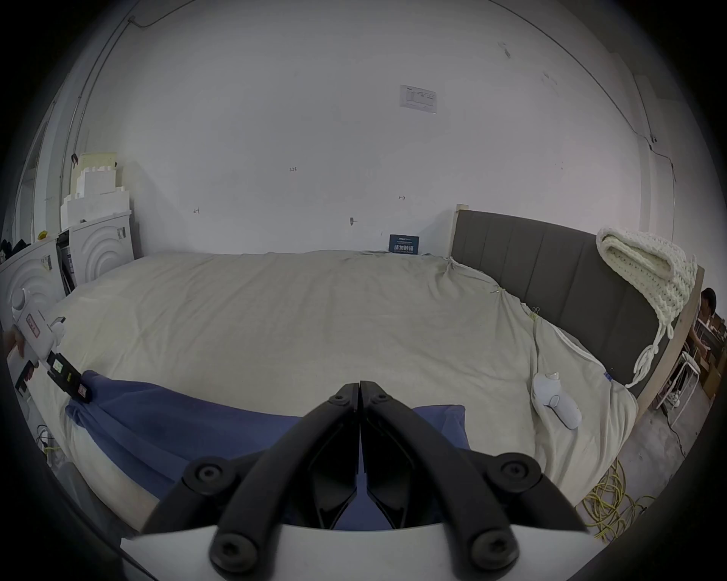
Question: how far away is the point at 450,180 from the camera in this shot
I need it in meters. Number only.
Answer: 1.099

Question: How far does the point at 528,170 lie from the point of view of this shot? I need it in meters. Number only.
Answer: 1.070

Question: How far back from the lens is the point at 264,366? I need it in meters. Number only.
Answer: 0.339

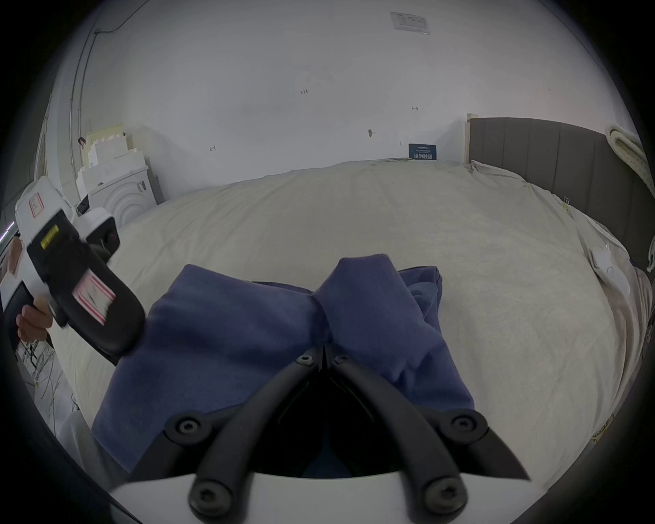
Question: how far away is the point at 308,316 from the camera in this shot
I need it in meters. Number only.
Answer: 0.128

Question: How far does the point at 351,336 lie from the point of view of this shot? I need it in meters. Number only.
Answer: 0.104

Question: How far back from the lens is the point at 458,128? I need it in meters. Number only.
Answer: 0.800

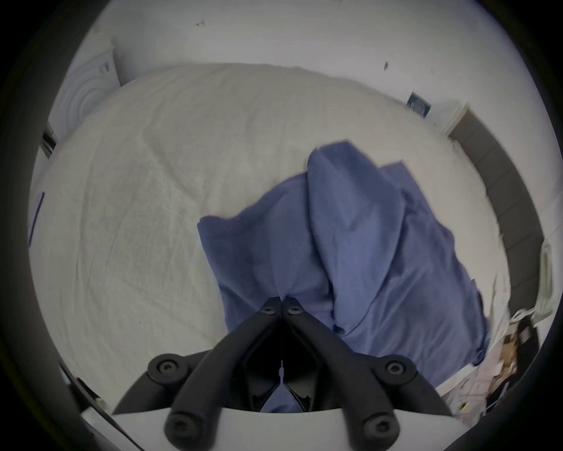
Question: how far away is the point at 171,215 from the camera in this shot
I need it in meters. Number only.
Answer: 0.158

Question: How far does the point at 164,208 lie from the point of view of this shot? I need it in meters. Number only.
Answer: 0.160

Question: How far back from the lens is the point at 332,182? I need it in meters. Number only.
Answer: 0.191

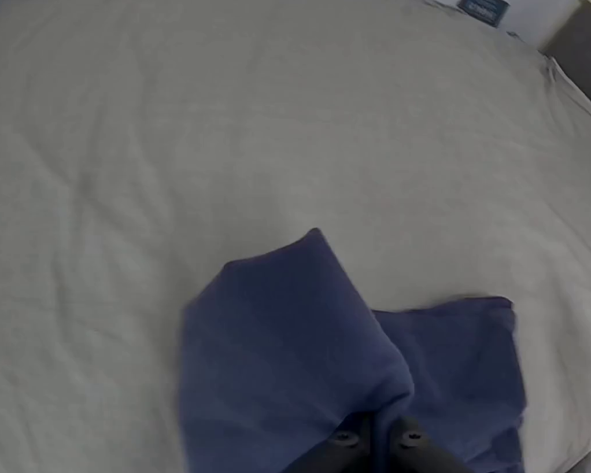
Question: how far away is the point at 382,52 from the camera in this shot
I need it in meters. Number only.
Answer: 0.530

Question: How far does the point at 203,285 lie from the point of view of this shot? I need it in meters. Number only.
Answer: 0.278

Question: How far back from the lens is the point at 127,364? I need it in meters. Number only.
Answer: 0.236

